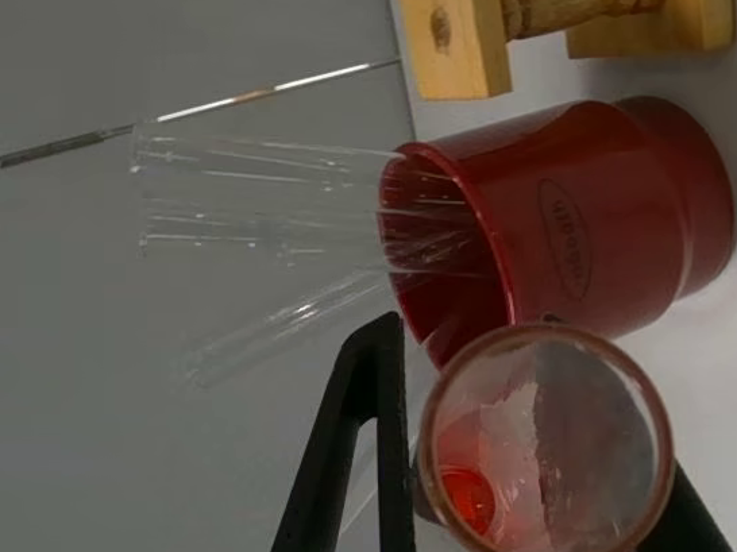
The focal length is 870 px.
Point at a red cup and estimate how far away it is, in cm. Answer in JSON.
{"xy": [595, 184], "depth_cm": 25.0}
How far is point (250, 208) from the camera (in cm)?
43.0
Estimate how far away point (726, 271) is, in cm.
29.0
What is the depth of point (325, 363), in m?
0.474
